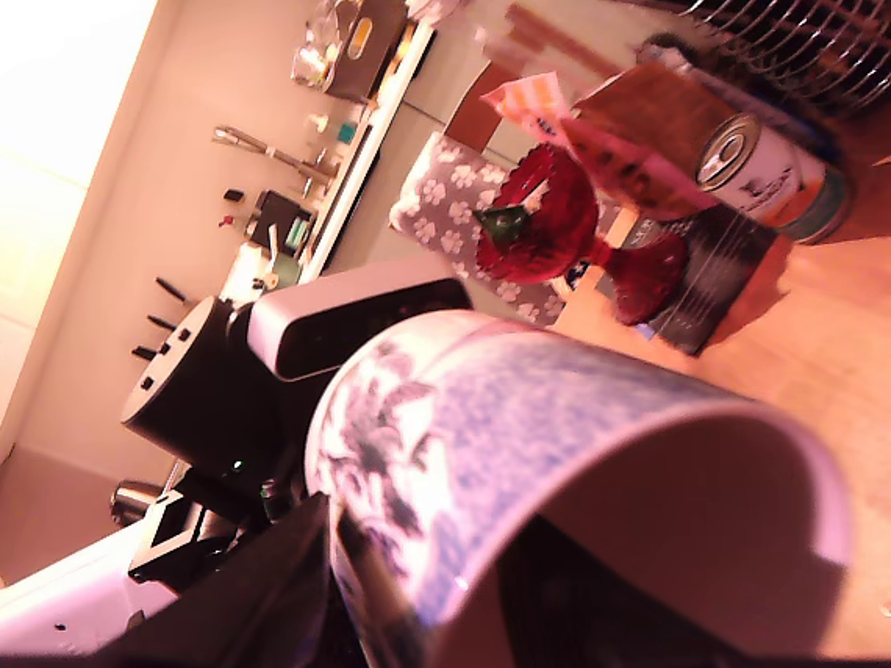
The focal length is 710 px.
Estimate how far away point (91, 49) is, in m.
1.919
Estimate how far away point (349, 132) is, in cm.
217.7
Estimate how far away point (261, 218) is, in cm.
223.1
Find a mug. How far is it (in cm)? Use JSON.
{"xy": [472, 427], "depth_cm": 10.5}
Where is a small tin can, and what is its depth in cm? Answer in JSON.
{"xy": [754, 169], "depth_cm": 45.1}
